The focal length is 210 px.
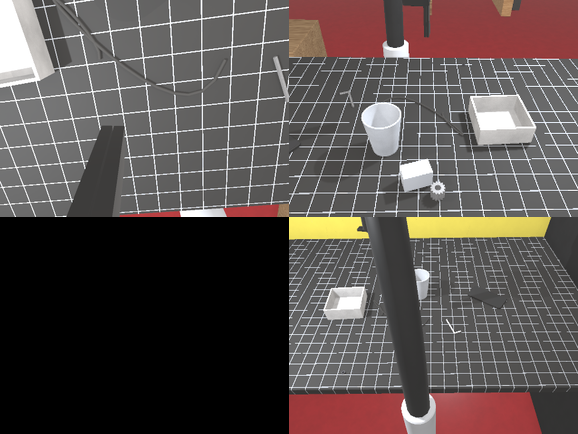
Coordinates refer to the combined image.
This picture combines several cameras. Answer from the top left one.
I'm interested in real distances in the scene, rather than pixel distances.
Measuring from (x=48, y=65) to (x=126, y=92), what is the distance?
11.3cm

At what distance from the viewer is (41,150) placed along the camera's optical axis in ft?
1.127

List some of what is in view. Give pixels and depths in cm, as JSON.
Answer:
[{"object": "hex key", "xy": [284, 84], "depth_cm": 30.4}]

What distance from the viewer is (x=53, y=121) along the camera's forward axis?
0.325 m

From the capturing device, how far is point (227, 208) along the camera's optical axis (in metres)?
1.385

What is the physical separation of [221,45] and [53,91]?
0.245 meters

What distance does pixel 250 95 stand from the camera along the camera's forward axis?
314mm

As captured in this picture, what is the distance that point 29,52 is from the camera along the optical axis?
240mm

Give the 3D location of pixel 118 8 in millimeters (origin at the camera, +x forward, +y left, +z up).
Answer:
(269, 33, 128)

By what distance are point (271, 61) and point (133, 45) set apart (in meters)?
0.189

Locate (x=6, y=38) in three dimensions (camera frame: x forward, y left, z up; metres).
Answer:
(0.276, 0.187, 0.094)

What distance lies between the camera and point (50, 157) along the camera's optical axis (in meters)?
0.349

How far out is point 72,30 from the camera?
0.909ft

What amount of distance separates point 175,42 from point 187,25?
0.085 ft

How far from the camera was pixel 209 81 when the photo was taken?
0.306 m
